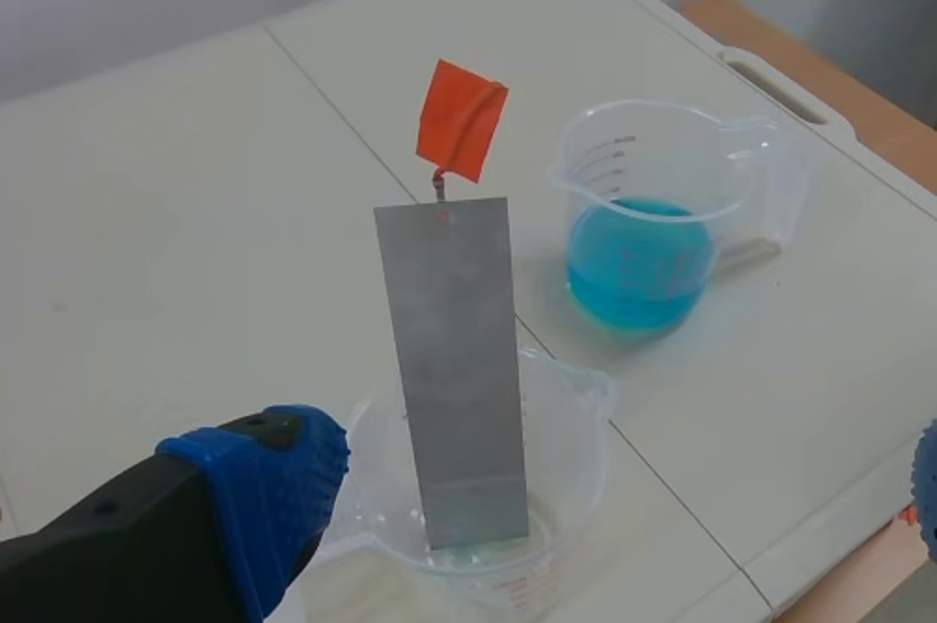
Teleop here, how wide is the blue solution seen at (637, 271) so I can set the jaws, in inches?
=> Roughly 2.8 inches.
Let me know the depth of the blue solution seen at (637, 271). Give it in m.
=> The camera is 0.351 meters from the blue solution seen at (637, 271).
